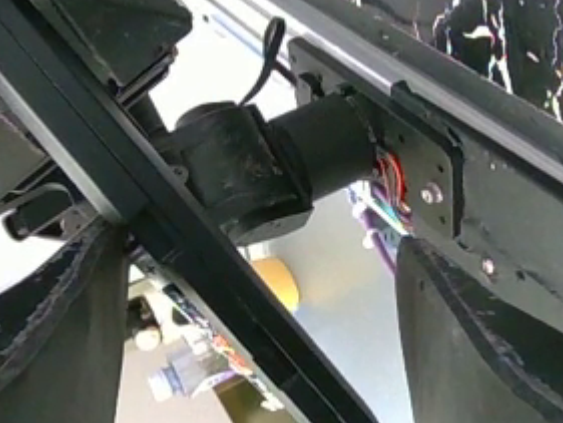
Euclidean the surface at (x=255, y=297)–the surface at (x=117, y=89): 2.8 in
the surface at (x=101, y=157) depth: 4.6 in
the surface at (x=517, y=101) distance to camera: 15.4 in
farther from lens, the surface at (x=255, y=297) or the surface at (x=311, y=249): the surface at (x=311, y=249)
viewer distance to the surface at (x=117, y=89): 6.8 in
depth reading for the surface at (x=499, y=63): 15.3 in
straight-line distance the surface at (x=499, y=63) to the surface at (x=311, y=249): 16.3 in
